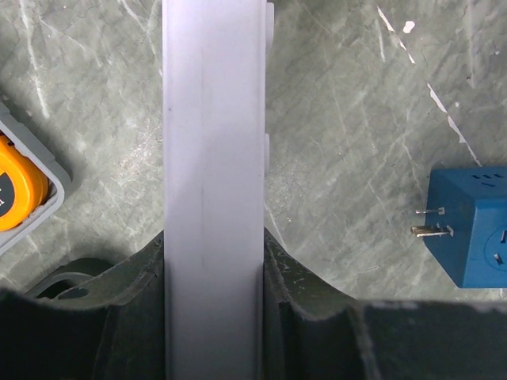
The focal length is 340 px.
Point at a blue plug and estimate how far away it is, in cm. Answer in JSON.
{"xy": [496, 233], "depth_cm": 18.7}
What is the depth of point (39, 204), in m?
0.217
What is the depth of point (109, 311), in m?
0.063
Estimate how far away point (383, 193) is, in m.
0.242
